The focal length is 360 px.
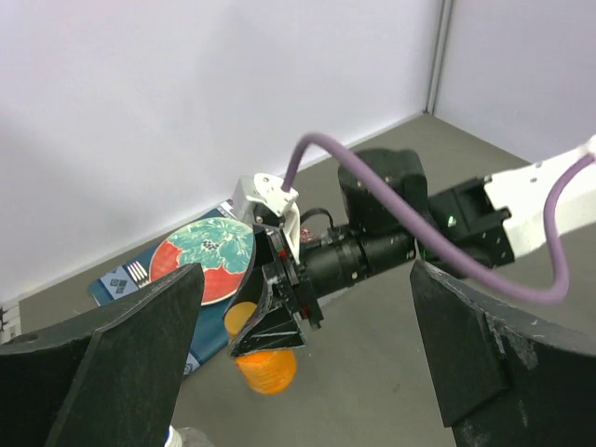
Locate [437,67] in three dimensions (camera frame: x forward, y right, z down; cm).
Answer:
(100.9, 37.6, -43.7)

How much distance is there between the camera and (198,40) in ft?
2.159

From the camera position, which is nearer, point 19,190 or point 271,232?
point 271,232

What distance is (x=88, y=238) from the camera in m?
0.752

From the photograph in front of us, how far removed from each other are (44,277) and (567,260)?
102.5 cm

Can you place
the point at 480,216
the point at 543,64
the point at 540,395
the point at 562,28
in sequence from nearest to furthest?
the point at 540,395, the point at 480,216, the point at 562,28, the point at 543,64

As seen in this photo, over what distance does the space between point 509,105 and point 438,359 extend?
0.958 meters

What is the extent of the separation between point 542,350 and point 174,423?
1.869 ft

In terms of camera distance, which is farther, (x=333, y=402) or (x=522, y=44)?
(x=522, y=44)

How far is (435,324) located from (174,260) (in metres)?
0.672

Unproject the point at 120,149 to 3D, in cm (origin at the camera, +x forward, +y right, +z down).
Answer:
(68.9, -34.7, -14.2)

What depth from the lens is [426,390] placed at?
0.523 meters

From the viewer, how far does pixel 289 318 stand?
33.4 cm

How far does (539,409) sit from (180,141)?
765 millimetres

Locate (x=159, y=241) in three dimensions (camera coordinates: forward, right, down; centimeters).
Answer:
(78.6, -31.0, 3.8)

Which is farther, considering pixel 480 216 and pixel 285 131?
pixel 285 131

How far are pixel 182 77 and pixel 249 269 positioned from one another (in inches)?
18.58

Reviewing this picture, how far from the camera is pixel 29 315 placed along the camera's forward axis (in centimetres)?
68.0

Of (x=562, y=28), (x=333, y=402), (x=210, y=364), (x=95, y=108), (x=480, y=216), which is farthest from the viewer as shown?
(x=562, y=28)

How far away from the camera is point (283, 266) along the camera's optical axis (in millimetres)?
308

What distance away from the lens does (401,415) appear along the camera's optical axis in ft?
1.649

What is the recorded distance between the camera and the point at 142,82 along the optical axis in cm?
64.6

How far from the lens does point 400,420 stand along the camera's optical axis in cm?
49.8
